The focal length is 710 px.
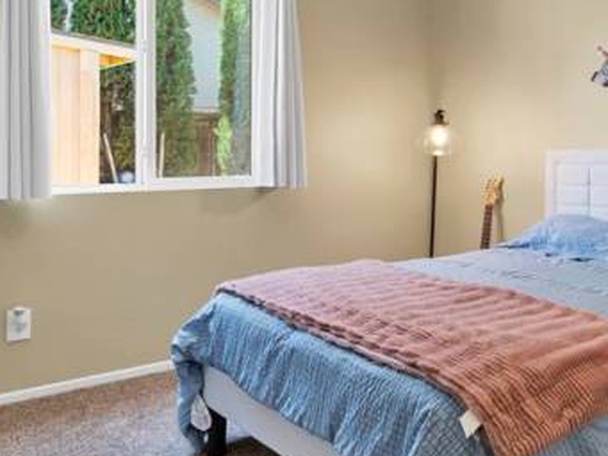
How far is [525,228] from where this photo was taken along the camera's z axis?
13.9 feet

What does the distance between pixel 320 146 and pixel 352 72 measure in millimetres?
534

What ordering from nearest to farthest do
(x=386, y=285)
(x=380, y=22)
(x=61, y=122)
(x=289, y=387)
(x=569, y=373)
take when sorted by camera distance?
(x=569, y=373) → (x=289, y=387) → (x=386, y=285) → (x=61, y=122) → (x=380, y=22)

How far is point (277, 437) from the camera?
2473 mm

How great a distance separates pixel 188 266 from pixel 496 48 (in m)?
2.29

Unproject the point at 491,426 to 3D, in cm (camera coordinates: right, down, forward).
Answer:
(43, 45, 164)

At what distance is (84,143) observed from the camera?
145 inches

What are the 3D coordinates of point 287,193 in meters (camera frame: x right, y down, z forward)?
(-0.08, -0.21, 4.23)

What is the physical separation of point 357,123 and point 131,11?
1.52 metres

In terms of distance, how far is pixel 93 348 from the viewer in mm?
3713

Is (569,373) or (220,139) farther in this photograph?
(220,139)

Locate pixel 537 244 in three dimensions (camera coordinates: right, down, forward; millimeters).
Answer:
(1205, 85, 3564)

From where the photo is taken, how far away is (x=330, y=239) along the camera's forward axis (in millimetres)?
4443

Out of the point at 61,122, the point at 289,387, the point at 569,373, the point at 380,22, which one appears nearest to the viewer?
the point at 569,373

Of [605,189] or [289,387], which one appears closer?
[289,387]

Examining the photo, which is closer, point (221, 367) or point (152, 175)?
point (221, 367)

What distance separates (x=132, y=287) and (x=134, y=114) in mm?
893

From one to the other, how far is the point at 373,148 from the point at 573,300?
2.27 metres

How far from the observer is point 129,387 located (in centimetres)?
369

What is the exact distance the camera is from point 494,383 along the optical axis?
174cm

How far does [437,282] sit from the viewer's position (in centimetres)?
276

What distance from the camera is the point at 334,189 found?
4.42 meters

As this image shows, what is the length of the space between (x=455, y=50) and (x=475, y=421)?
11.2 feet
